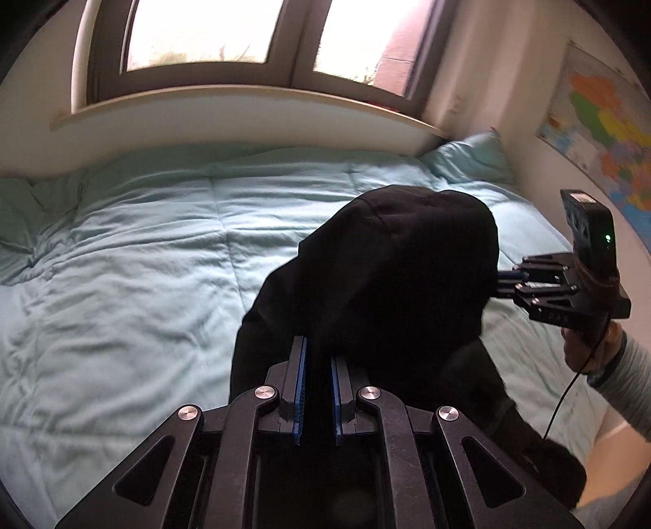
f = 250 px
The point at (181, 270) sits 367 mm from the camera.
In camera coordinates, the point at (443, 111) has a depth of 781 mm.
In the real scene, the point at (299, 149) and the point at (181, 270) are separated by 507 mm, point to point.
